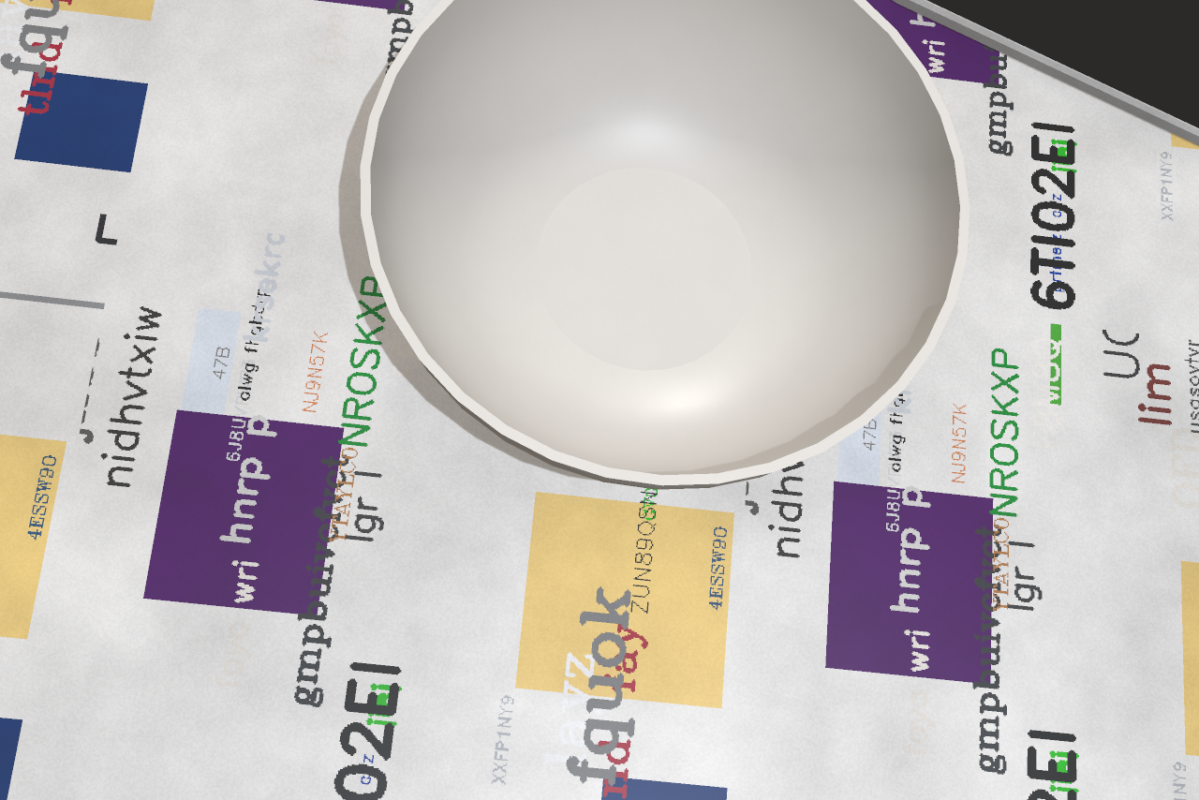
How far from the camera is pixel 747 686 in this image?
482mm

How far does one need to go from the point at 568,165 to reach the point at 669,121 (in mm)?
39

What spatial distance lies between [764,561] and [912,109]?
0.153 m

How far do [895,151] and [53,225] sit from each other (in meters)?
0.280

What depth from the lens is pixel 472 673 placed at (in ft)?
1.562

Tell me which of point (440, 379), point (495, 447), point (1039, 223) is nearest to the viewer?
point (440, 379)

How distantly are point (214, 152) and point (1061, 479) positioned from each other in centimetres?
30.9

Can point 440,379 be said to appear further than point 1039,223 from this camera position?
No

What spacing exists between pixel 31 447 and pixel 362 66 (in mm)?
172

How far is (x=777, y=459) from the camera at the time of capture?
447 millimetres

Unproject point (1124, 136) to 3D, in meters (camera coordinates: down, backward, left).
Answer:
(-0.096, -0.551, -0.191)

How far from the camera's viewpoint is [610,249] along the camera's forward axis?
20.33 inches

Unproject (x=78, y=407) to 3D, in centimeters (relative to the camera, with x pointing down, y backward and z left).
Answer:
(0.3, -48.9, 16.9)

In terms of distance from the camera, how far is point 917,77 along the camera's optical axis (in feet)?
1.550

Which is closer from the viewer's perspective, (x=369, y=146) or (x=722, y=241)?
(x=369, y=146)

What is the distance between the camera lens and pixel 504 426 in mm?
428

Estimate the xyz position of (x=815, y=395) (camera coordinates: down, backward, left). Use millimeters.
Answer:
(-1, -483, -69)

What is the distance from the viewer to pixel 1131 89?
547 millimetres

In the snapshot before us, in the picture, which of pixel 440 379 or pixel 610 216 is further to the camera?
pixel 610 216

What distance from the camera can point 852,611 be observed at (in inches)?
19.37

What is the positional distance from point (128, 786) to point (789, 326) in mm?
255

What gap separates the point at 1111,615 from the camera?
1.637ft

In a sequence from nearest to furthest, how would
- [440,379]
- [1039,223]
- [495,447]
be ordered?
[440,379] → [495,447] → [1039,223]
